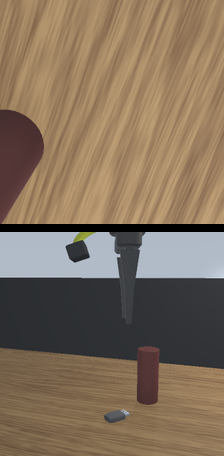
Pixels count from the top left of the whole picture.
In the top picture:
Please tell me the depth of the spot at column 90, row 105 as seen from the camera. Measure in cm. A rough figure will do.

I'd say 24cm.

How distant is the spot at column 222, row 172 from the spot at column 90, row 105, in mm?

I'd say 68mm.

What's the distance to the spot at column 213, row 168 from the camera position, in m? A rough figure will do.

About 0.25m.

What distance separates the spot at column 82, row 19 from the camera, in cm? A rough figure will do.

Depth: 23cm.

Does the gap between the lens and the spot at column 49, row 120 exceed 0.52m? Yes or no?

No

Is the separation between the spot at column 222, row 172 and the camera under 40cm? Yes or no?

Yes

